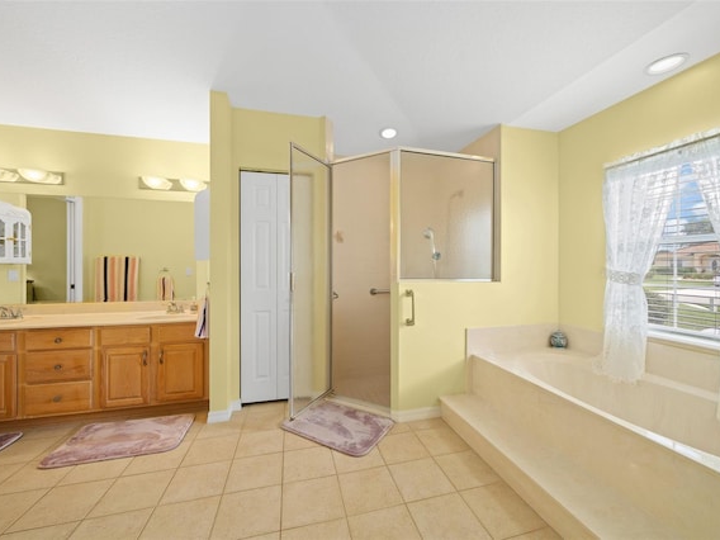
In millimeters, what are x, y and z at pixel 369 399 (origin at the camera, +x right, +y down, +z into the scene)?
(90, 1151, 2745)

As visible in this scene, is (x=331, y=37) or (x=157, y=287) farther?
(x=157, y=287)

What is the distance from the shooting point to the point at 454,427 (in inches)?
89.8

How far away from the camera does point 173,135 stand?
10.3ft

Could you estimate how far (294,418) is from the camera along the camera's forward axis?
2453 mm

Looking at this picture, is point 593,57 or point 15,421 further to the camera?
point 15,421

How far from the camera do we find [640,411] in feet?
6.58

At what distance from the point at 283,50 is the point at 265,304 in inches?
76.7

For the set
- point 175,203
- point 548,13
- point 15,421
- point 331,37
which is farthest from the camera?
point 175,203

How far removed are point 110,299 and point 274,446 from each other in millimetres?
2223

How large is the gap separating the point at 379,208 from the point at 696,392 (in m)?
2.47

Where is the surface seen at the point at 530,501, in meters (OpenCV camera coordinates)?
(0.86, 1.17, 1.54)

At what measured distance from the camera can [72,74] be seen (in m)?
2.25

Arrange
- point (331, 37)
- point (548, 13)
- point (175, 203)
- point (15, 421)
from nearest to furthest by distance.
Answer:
point (548, 13)
point (331, 37)
point (15, 421)
point (175, 203)

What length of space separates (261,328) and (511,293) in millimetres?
2268

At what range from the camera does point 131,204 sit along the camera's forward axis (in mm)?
3127

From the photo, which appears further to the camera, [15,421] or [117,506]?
[15,421]

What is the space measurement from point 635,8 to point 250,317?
124 inches

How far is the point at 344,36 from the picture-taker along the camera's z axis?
197cm

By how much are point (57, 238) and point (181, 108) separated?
170 cm

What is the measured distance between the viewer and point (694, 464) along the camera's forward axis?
3.79 ft

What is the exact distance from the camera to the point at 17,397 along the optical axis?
7.92 ft

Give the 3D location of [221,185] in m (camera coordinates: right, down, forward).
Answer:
(-1.11, -0.68, 2.52)
